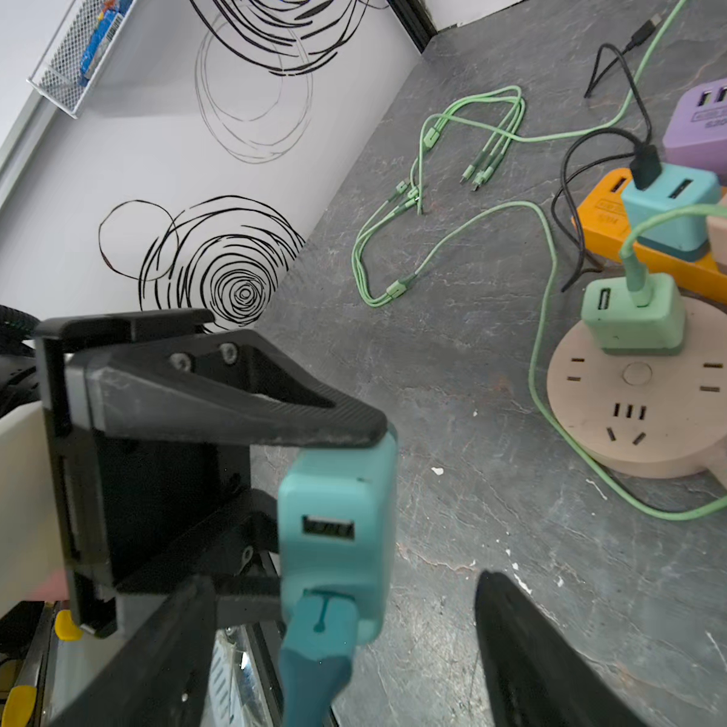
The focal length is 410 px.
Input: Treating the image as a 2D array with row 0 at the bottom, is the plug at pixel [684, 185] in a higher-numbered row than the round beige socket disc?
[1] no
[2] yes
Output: 2
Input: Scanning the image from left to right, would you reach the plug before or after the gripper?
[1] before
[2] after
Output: 2
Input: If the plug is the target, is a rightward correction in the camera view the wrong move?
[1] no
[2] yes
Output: 1
